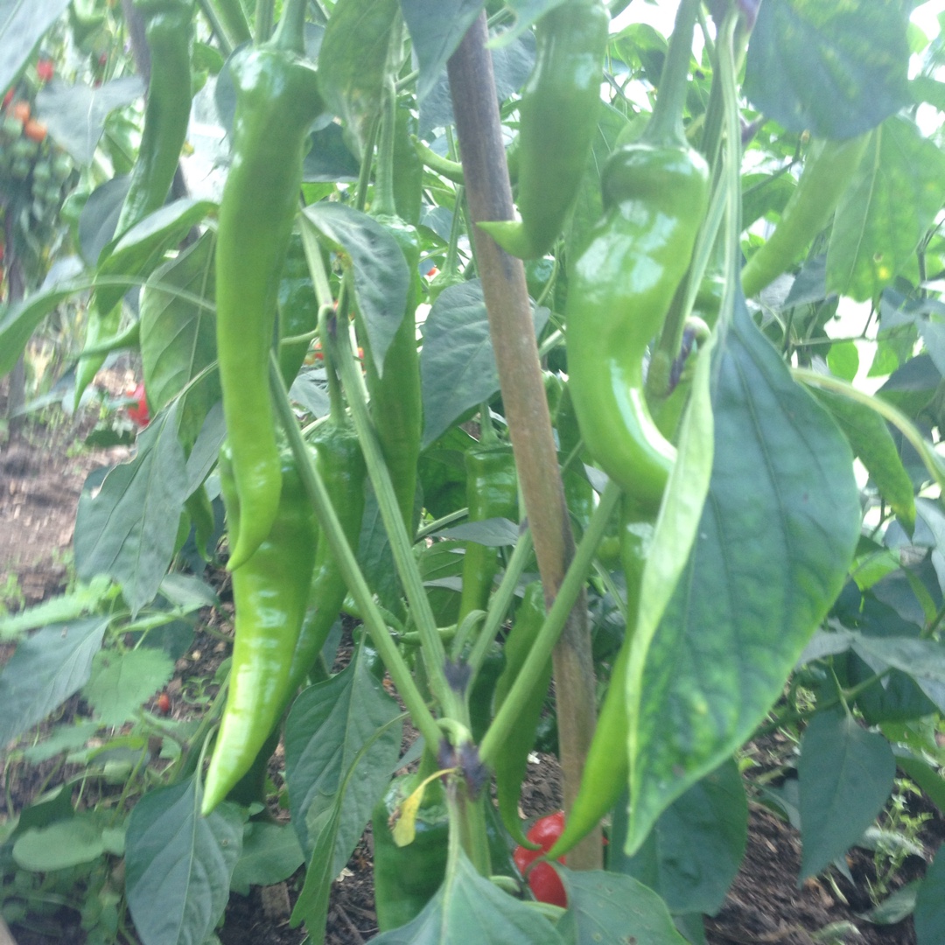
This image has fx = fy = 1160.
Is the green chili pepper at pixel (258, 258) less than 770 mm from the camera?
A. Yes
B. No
A
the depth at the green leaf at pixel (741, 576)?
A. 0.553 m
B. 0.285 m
B
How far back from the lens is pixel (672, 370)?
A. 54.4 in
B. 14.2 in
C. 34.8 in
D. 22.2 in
B
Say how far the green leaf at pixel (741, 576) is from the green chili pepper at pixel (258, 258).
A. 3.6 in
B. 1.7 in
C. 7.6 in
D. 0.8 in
C
